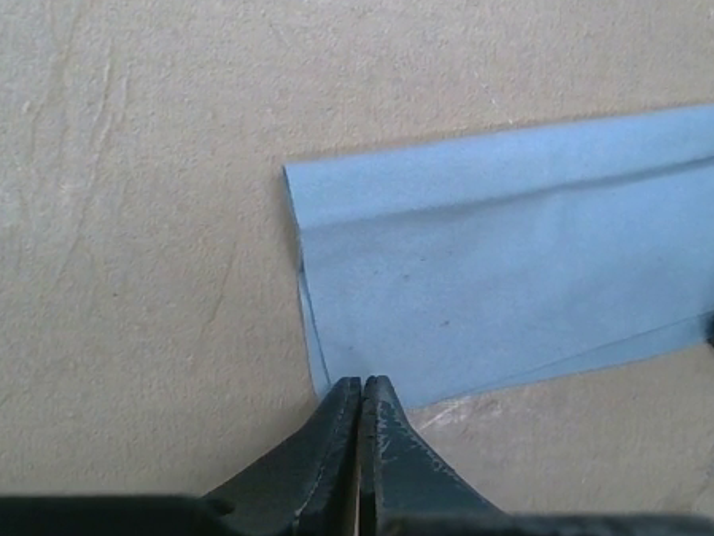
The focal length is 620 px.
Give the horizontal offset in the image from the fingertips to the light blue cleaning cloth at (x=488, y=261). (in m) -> 0.032m right to line up with the light blue cleaning cloth at (x=488, y=261).
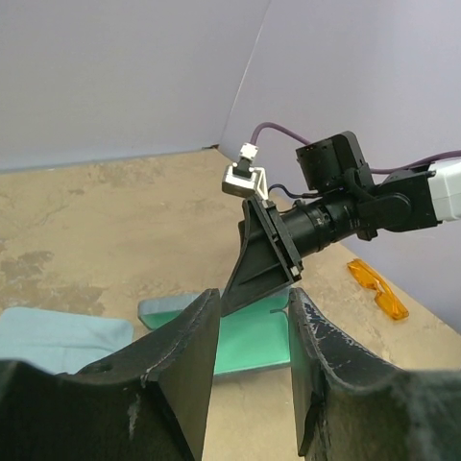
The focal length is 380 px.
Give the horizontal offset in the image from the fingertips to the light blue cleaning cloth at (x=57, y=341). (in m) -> 0.222m left to line up with the light blue cleaning cloth at (x=57, y=341).
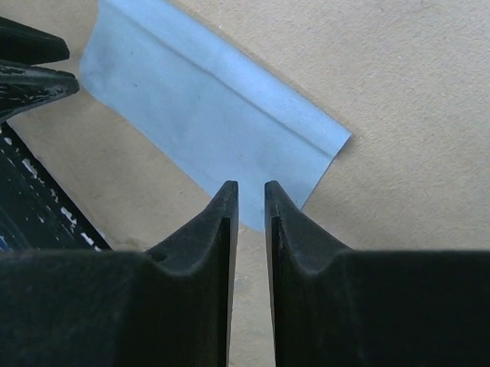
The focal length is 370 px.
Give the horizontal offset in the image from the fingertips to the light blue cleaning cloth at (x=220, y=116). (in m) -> 0.015m left to line up with the light blue cleaning cloth at (x=220, y=116).
